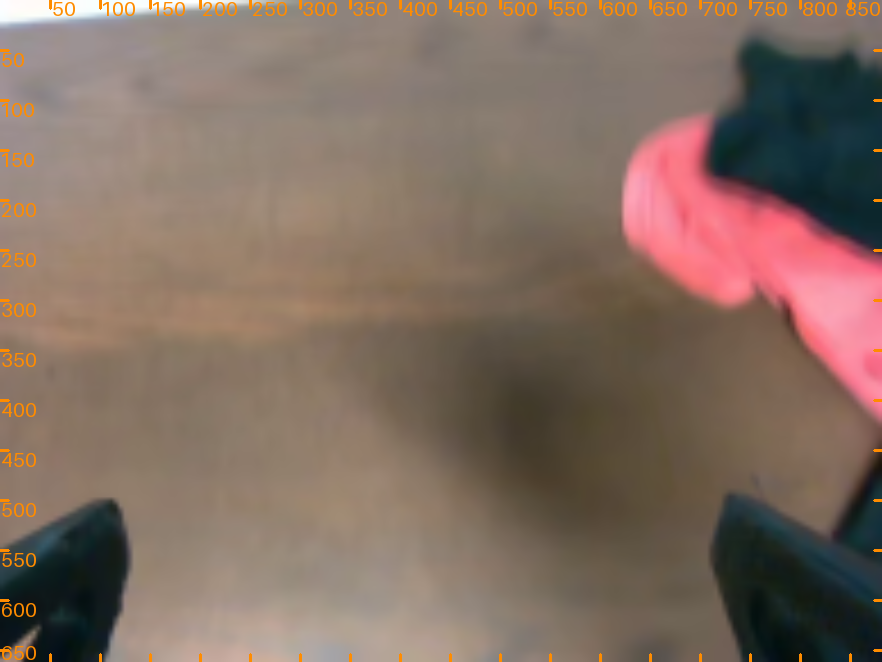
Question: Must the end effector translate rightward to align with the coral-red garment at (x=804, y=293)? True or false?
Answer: True.

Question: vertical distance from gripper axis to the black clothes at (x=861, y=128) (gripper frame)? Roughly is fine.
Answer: You need 3 cm up.

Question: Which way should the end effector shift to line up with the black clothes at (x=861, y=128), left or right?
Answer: Easy: right.

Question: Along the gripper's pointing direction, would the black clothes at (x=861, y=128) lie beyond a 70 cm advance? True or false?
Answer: False.

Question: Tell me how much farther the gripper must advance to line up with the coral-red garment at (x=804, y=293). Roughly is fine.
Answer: It's 25 cm.

